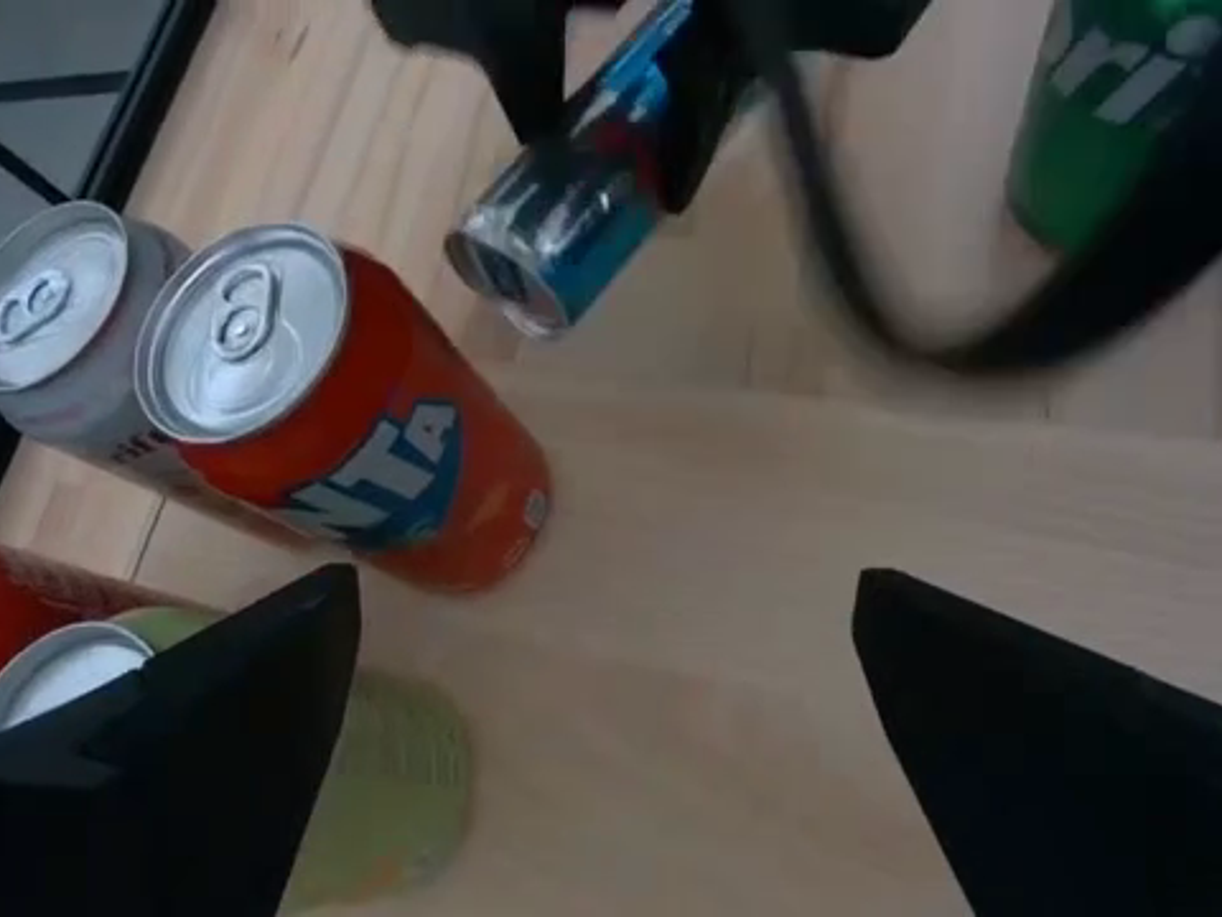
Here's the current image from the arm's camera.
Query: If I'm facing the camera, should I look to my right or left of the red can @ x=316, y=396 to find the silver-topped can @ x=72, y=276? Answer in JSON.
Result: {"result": "right"}
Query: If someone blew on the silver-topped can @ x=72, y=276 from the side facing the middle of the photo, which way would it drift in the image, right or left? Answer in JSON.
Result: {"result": "left"}
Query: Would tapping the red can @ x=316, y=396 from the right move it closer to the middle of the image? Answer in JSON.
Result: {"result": "no"}
